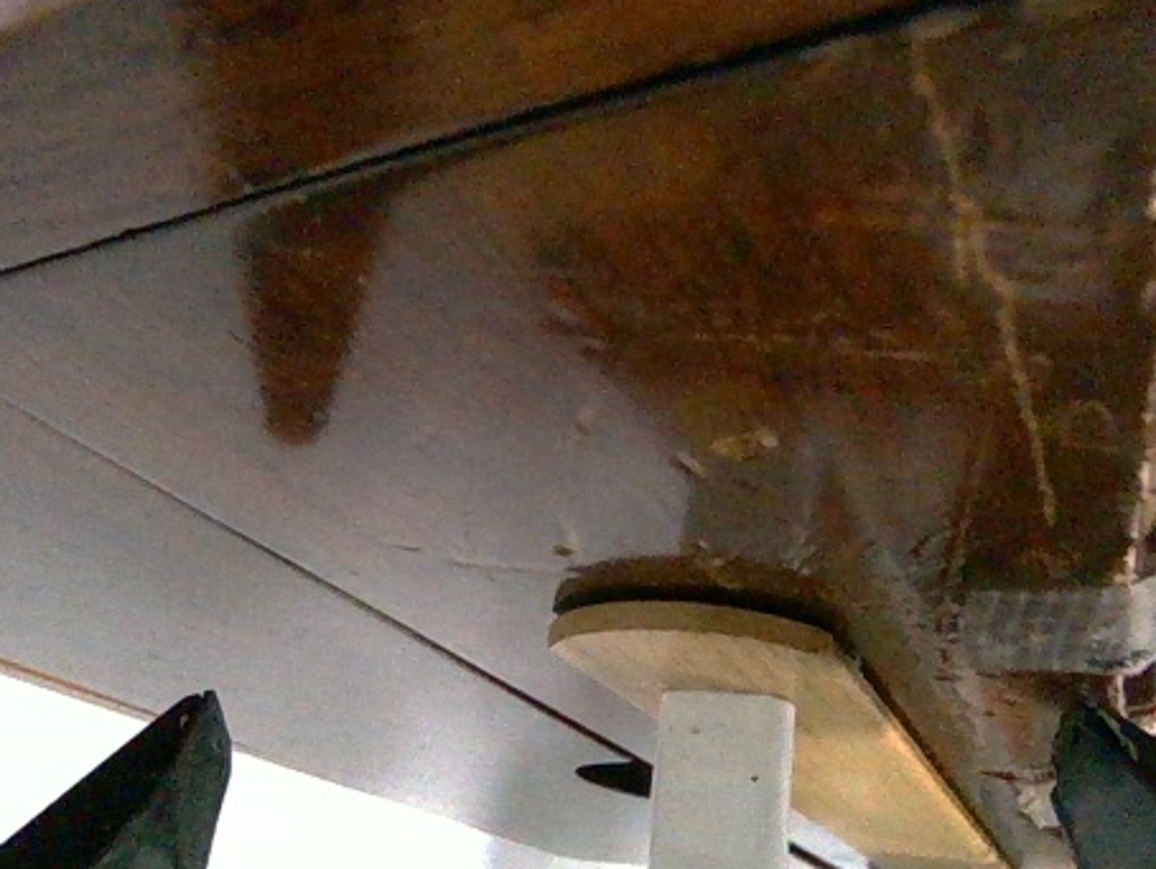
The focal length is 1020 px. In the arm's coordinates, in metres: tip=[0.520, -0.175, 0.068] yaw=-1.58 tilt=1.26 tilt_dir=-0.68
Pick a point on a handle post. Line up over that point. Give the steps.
Handle post: at (724, 847)
Spot straight below the gripper: (615, 705)
Gap right in the picture ≈ 0.010 m
Gap up in the picture ≈ -0.013 m
Picture right, in the arm's axes = (cos(yaw), sin(yaw)) = (cos(-1.58), sin(-1.58)) = (-0.009, -1.000)
Picture up, in the arm's axes = (-sin(yaw), cos(yaw)) = (1.000, -0.009)
Move = gap right × picture right + gap up × picture up = 0.010 × (-0.009, -1.000) + (-0.013) × (1.000, -0.009) = (-0.013, -0.010) m
Target = tip + move = (0.520, -0.175) + (-0.013, -0.010) = (0.507, -0.185) m
Distance to move = √((-0.013)² + (-0.010)²) = 0.016 m
Lined up before the move (within 0.02 m)? 0.016 < 0.02, so yes
